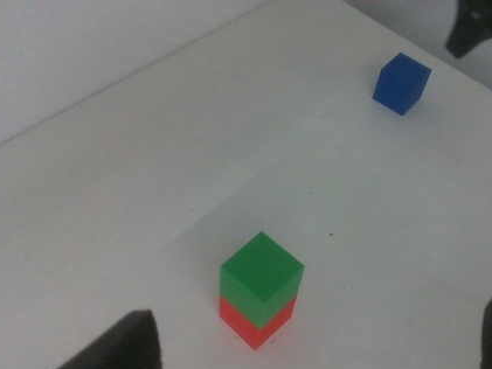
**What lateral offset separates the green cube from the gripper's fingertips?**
37 millimetres left.

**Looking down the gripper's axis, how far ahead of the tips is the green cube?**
274 millimetres.

